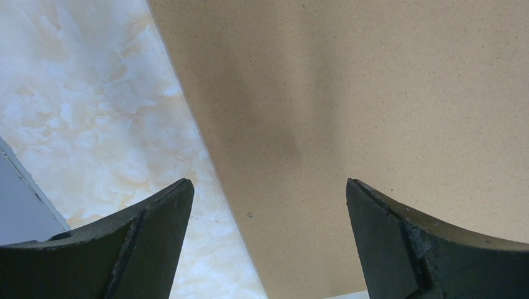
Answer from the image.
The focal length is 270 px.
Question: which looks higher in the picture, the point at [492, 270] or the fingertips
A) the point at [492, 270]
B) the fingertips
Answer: B) the fingertips

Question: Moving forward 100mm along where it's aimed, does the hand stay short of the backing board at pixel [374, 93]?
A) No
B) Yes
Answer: A) No

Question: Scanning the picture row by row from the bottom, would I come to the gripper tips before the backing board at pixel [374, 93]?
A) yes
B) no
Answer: A) yes

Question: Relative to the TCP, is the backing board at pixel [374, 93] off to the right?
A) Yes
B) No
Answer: A) Yes

